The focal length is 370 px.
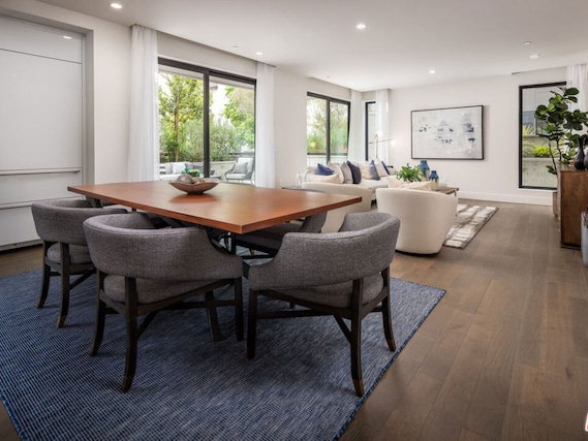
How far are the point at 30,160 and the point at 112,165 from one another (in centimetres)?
79

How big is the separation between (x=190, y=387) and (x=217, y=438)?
0.34 meters

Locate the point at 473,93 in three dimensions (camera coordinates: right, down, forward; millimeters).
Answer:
(3821, -2697, 7637)

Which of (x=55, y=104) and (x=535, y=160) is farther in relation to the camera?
(x=535, y=160)

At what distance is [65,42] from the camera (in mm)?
4114

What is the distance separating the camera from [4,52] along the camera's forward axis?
3676 mm

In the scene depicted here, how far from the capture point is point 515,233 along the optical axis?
4.60 metres

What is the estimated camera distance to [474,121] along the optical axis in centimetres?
764

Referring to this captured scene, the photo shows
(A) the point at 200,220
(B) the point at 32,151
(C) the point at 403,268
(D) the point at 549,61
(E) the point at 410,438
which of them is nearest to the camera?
(E) the point at 410,438

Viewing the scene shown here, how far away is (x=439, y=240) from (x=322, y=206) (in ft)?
6.98

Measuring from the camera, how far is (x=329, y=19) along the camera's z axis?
4200 millimetres

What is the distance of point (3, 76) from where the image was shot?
3677mm

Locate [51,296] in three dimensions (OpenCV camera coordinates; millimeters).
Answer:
(-1719, 542, 2644)

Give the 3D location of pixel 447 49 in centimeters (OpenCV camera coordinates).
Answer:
(230, -255, 537)

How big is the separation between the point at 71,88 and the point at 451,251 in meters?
4.53

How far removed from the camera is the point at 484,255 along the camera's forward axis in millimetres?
3638

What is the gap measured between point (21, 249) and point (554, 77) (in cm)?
880

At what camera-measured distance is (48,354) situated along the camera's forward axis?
1887 millimetres

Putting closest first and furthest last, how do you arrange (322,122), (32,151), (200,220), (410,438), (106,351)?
(410,438), (200,220), (106,351), (32,151), (322,122)

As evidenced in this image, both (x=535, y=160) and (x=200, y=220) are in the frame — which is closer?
(x=200, y=220)

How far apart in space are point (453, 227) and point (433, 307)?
9.22ft

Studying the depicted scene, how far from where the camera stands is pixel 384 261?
157cm

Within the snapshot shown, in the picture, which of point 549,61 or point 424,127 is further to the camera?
point 424,127
